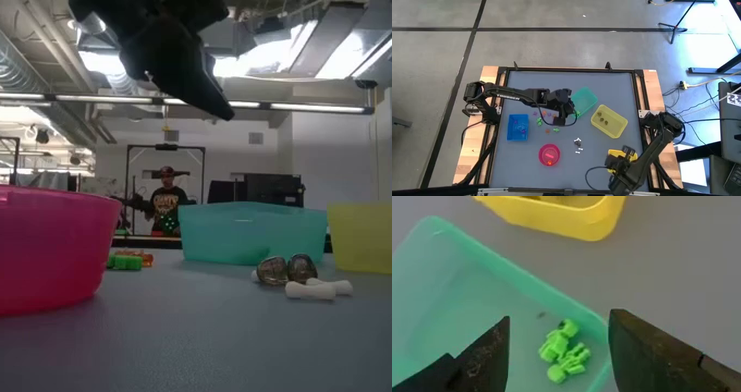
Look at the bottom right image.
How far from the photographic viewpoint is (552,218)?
26.4 centimetres

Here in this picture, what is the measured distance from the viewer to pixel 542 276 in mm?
296

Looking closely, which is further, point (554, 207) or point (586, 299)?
point (586, 299)

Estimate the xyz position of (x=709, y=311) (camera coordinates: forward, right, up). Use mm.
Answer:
(257, 97, -12)

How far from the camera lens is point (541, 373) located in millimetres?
271

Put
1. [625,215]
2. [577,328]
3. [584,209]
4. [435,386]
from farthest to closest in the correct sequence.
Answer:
1. [625,215]
2. [577,328]
3. [584,209]
4. [435,386]

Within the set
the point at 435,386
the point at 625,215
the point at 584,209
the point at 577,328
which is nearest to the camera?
the point at 435,386

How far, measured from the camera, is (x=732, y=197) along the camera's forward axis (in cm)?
27.8

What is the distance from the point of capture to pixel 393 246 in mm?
349

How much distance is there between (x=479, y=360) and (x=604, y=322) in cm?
14.1

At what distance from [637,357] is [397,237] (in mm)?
338

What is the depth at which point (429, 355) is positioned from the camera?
11.74 inches

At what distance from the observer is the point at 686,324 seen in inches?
10.15

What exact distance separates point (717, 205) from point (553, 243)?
131 millimetres

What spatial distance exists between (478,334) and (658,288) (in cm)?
15.0

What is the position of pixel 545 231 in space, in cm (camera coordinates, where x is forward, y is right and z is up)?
(30.7, -2.0, 5.6)

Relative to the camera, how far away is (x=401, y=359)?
29.5cm

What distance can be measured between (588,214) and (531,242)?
84 millimetres

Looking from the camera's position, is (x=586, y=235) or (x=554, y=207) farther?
(x=586, y=235)

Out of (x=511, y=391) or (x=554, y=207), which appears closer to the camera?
(x=554, y=207)

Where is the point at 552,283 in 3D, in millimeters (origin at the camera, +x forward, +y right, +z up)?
(291, -13, 9)

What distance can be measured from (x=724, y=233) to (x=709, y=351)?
88mm

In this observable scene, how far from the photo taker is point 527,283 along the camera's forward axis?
0.249 m
